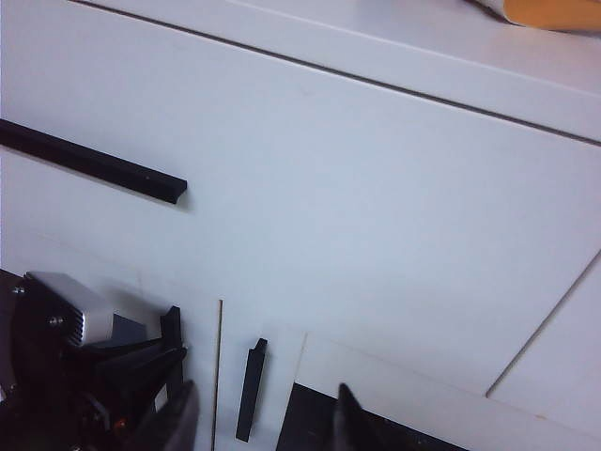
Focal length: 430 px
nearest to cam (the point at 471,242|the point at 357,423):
The point at 357,423
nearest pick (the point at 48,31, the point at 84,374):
The point at 48,31
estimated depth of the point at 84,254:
13 in
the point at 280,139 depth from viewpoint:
9 in
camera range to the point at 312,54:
8 in
